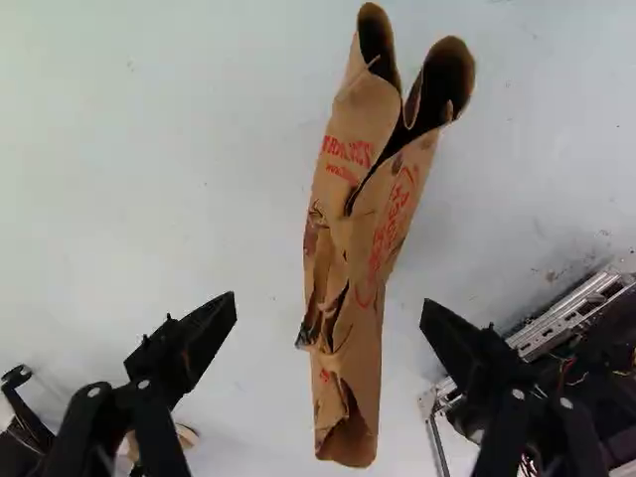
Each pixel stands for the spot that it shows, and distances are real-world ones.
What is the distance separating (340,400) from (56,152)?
0.74 m

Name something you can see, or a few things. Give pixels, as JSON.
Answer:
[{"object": "crumpled brown paper grocery bag", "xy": [360, 243]}]

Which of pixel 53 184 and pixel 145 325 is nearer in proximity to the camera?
pixel 53 184

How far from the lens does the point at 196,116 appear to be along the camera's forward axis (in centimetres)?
44.3

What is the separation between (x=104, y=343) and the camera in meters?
0.73

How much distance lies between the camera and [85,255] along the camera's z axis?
600 mm

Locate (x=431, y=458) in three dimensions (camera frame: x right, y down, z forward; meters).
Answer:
(0.362, 0.725, 0.796)

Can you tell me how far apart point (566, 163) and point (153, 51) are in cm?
74.6

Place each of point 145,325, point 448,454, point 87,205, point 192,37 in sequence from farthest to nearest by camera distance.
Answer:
point 448,454
point 145,325
point 87,205
point 192,37

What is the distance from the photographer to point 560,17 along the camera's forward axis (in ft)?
1.08

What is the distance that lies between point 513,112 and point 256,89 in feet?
1.42

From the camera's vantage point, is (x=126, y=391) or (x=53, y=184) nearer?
(x=126, y=391)

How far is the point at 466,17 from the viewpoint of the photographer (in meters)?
0.34

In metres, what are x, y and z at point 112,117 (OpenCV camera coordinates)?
(-0.416, -0.251, 0.458)

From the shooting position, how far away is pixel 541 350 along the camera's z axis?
46.6cm

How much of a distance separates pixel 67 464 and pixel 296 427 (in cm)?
91.0

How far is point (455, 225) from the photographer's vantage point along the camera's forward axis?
0.47 meters

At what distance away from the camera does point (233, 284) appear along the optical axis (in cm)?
59.0
